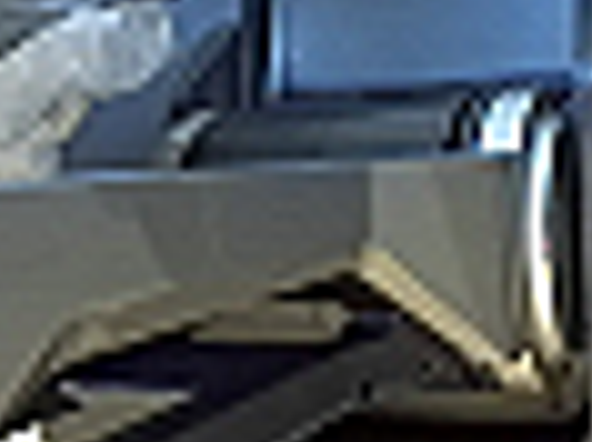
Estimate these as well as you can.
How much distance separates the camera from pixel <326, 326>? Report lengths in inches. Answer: ~11.4 inches.
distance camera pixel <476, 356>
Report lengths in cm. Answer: ~31.8 centimetres.
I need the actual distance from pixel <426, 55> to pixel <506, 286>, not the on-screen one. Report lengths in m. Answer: ~0.187 metres.
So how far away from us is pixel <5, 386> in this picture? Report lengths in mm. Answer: ~163 millimetres.
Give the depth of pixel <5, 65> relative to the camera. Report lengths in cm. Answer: ~28.5 centimetres.
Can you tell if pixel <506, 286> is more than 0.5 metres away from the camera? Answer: No.
